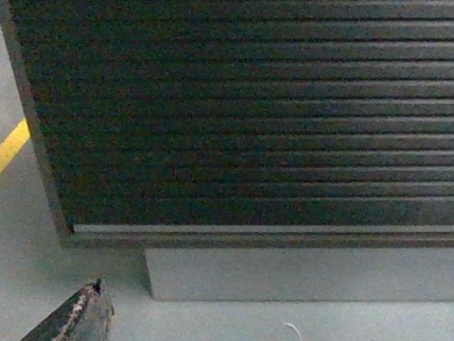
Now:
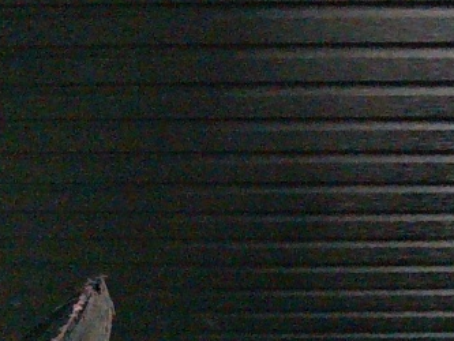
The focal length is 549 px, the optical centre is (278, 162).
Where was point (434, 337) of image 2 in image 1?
[387, 172]
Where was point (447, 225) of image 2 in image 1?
[391, 86]
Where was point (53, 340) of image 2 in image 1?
on the gripper
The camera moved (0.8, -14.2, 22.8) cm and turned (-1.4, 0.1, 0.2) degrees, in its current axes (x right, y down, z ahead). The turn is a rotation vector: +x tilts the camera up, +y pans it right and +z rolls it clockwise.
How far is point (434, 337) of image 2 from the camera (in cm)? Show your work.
Same point in image 1: (387, 172)
Lens distortion: small
Corrected for the turn = (387, 172) rotated by (1.4, -0.1, -0.2) degrees = (386, 158)
Shift in y = 158 - 337 = -179 px
Pixels from centre = 158 - 162 = -4 px
Depth = (focal length * move down - pixels from centre * move ahead) / shift = (549 * (-14.2) - (-4) * 22.8) / (-179) = (-7795.8 - (-91.2)) / (-179) = -7704.6 / (-179) = 43.0 cm
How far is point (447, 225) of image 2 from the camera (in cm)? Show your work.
Same point in image 1: (391, 86)
Lens distortion: small
Corrected for the turn = (391, 86) rotated by (1.4, -0.1, -0.2) degrees = (390, 72)
Shift in y = 72 - 225 = -153 px
Pixels from centre = 72 - 162 = -90 px
Depth = (focal length * move down - pixels from centre * move ahead) / shift = (549 * (-14.2) - (-90) * 22.8) / (-153) = (-7795.8 - (-2052)) / (-153) = -5743.8 / (-153) = 37.5 cm
